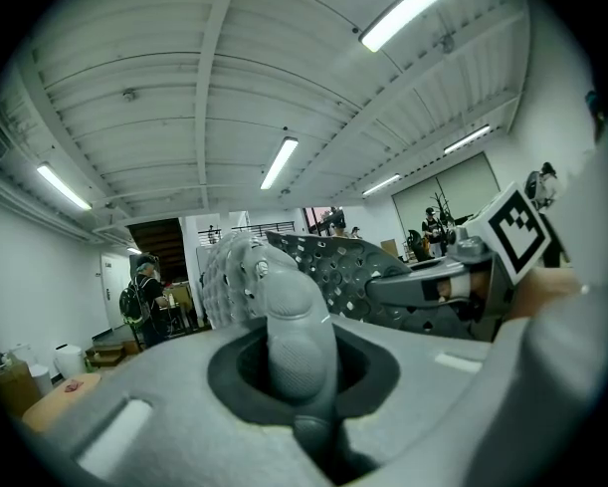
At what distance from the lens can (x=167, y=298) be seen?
2137mm

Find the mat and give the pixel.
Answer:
(331, 272)

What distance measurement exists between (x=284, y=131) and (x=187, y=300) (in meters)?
3.419

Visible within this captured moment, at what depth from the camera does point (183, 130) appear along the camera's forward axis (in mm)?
1205

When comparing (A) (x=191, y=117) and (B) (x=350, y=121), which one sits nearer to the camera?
(A) (x=191, y=117)

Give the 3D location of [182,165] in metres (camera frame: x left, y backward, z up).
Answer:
(1.816, -1.715, 1.169)

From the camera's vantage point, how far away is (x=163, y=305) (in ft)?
6.809

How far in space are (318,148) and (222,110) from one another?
1649mm

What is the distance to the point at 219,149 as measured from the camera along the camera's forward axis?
1740 mm

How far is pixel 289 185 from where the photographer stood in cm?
340.2

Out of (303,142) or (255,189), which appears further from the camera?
(255,189)

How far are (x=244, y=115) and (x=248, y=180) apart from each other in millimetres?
1471

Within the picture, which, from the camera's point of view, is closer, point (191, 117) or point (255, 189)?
point (191, 117)

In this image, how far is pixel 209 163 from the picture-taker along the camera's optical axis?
1922 millimetres

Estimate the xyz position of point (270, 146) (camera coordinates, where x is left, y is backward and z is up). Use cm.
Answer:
(50.9, -202.4, 148.0)

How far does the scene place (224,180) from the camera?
2467 mm

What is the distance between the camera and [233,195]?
10.166 feet

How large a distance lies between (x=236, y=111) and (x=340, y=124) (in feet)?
4.852
